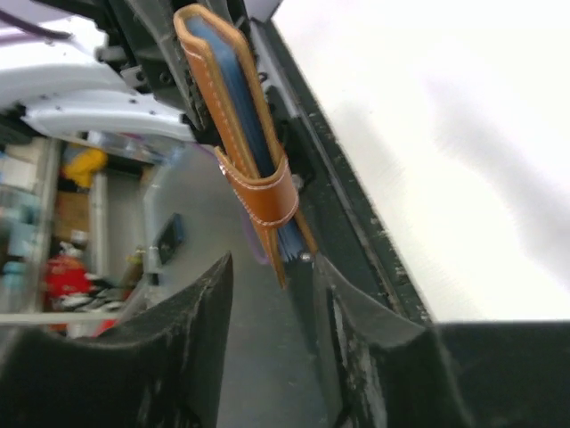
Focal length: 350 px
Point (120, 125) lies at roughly 422 millimeters from the camera.
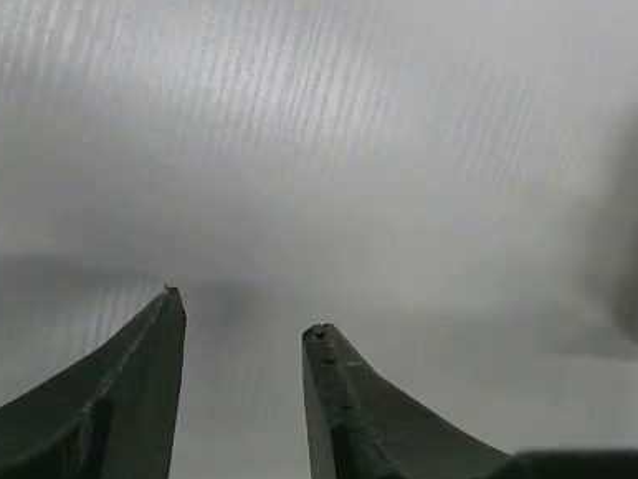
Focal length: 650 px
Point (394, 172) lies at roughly 213 millimeters from the camera.
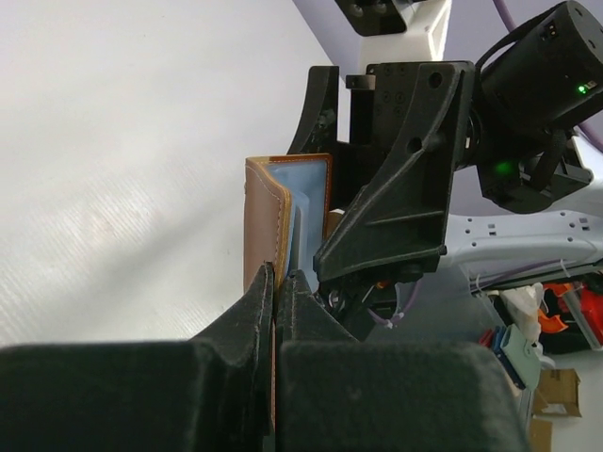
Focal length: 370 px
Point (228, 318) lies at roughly 90 millimeters from the camera.
